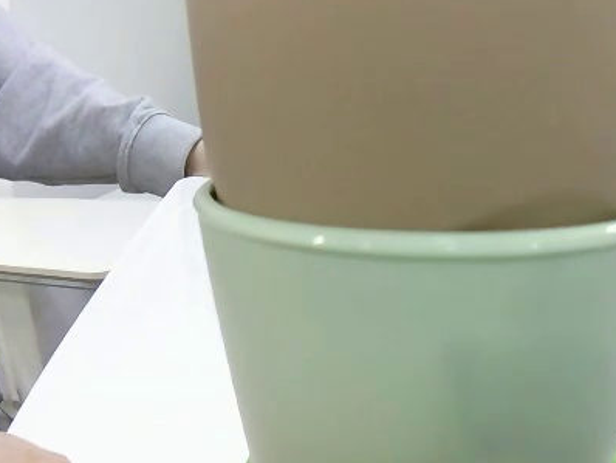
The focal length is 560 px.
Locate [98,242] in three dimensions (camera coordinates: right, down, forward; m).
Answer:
(-0.477, 0.020, 1.223)

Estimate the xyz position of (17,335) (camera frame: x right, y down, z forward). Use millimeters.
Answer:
(-1054, 353, 1826)

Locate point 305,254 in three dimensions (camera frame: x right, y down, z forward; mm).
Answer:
(0, 3, 67)

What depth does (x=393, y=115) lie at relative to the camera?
6.1cm

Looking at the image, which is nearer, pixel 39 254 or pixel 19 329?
pixel 39 254

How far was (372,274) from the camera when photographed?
0.06 m

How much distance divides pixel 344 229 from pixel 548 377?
0.107 feet

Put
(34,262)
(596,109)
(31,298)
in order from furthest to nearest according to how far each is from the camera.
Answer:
(31,298), (34,262), (596,109)

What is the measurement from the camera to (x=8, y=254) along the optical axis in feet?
3.71

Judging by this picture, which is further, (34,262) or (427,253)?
(34,262)

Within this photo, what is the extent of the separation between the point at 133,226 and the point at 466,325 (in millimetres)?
1371

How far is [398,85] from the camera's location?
60 millimetres

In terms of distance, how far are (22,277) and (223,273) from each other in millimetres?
1149

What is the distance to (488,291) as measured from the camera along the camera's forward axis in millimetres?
62

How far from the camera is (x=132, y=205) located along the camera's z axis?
1601 millimetres

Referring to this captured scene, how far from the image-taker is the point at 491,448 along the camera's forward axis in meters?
0.07

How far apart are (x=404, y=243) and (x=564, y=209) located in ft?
0.07

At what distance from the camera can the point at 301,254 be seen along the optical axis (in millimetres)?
68

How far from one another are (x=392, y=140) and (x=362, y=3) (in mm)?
16

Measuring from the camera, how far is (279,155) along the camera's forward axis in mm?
69

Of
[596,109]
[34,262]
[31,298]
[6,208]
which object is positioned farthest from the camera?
[31,298]

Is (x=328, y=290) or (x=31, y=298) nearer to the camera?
(x=328, y=290)
